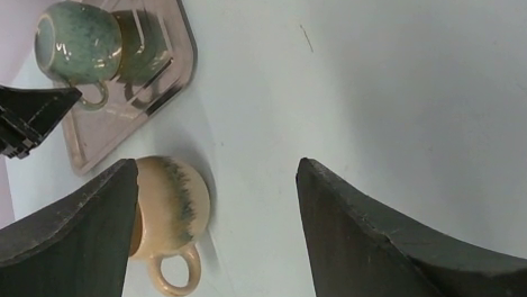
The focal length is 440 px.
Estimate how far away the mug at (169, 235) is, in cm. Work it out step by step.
Actual size: about 12.4 cm
Endpoints: (165, 293), (175, 159)
Size in pixels = sqrt((175 - 165)^2 + (293 - 159)^2) = 134 px
Distance = focal length * actual size / size in pixels = 440 * 12.4 / 134 = 40.7 cm
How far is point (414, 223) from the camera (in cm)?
8.8
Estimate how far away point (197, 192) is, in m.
0.426
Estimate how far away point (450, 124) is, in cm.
27.2
